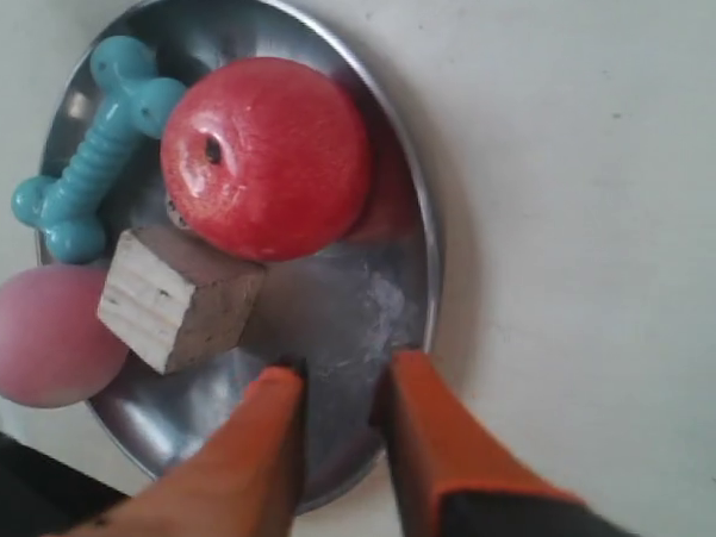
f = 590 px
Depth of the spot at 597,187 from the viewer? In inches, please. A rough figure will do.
9 inches

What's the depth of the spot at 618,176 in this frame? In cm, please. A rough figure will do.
21 centimetres

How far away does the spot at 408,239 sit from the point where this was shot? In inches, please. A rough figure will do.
10 inches

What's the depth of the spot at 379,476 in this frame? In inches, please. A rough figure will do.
11 inches

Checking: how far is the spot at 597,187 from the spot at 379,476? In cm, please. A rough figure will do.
16 centimetres

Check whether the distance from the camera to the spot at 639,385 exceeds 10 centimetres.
yes

